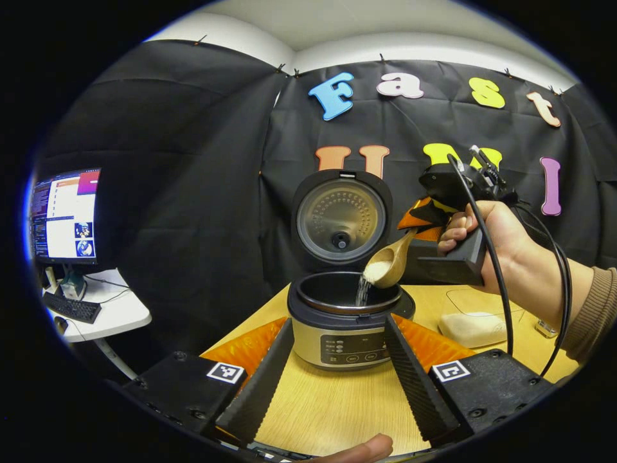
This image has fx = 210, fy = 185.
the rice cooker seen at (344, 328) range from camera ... 9 inches
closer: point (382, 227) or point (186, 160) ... point (382, 227)
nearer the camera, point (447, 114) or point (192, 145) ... point (447, 114)
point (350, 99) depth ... 30 inches
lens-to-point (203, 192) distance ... 30 inches
